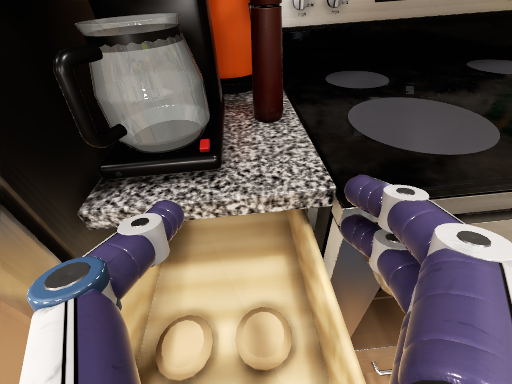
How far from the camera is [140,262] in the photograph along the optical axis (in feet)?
0.301

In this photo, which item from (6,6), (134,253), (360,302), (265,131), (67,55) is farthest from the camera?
(360,302)

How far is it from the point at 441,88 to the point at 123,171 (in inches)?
24.95

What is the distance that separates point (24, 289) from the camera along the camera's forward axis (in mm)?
217

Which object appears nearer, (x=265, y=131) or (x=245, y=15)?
(x=265, y=131)

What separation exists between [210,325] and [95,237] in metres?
0.196

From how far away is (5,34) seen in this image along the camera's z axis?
0.221 metres

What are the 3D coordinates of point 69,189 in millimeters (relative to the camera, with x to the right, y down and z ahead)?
(-222, -3, 281)

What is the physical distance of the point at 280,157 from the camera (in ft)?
1.090

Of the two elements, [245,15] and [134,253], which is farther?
[245,15]

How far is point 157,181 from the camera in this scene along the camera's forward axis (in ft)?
1.001

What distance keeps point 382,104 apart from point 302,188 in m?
0.311

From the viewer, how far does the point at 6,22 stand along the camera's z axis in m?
0.223

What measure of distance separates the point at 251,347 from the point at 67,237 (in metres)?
0.251

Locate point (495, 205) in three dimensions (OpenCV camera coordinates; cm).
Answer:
(30.6, 1.7, 30.1)

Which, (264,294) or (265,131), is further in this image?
(265,131)

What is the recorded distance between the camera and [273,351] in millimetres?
279

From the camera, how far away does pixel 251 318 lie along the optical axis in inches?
12.13

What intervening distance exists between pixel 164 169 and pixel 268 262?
0.220 m

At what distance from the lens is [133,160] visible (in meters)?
0.291

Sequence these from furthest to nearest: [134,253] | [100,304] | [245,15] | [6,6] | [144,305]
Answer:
[245,15] > [144,305] > [6,6] > [134,253] > [100,304]

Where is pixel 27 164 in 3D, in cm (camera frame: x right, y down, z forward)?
(-22.3, -2.7, 23.0)

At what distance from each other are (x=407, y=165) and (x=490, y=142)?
0.145 metres
